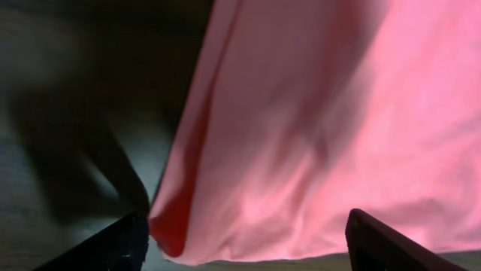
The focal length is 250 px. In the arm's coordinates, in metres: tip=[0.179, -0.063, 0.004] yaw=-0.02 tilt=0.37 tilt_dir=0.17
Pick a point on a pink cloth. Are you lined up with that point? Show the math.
Pink cloth: pixel (329, 128)
Where the gripper would land: (225, 195)
Offset right in the picture: about 0.051 m
Offset up in the picture: about 0.026 m
Picture right, in the arm's axes = (cos(yaw), sin(yaw)) = (cos(-0.02), sin(-0.02)) = (1.000, -0.020)
Picture up, in the arm's axes = (-sin(yaw), cos(yaw)) = (0.020, 1.000)
Move = offset right * picture right + offset up * picture up = 0.051 * (1.000, -0.020) + 0.026 * (0.020, 1.000) = (0.052, 0.025) m
New position = tip + move = (0.179, -0.063) + (0.052, 0.025) = (0.231, -0.038) m
Length of the move = sqrt(0.052^2 + 0.025^2) = 0.058 m
Lined up (within 0.02 m)? 0.058 >= 0.02, so no
